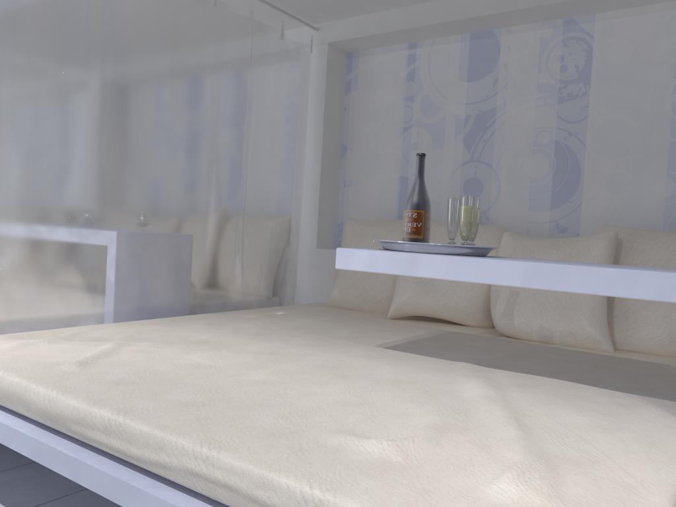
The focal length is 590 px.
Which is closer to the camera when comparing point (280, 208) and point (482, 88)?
point (482, 88)

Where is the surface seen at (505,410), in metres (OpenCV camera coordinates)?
(0.37, 0.35, 1.31)

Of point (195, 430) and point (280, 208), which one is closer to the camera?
point (195, 430)

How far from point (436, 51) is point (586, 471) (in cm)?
262

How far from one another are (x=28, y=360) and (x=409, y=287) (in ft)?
5.50

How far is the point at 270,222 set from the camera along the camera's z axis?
125 inches

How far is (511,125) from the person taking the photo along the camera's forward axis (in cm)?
294

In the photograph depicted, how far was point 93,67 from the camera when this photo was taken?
2.27 m

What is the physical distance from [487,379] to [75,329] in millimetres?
1417

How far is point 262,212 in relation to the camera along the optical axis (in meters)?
3.13

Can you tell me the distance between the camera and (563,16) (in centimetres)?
278

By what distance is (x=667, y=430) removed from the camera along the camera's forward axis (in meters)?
1.27

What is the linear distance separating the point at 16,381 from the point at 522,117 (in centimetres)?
246

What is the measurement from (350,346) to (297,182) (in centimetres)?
151

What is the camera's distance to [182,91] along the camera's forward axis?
264 cm

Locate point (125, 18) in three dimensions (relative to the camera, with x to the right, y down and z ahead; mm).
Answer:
(-857, -945, 2357)

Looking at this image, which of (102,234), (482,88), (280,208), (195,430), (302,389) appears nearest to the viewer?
(195,430)

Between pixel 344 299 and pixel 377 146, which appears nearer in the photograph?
pixel 344 299

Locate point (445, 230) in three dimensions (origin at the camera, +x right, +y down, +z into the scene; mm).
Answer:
(525, -114, 2846)

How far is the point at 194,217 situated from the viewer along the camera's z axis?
2768 mm

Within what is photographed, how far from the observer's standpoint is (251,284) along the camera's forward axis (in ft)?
10.1

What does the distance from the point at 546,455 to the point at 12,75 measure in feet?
6.74

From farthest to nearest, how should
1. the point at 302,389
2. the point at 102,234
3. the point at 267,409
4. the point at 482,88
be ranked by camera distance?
the point at 482,88, the point at 102,234, the point at 302,389, the point at 267,409
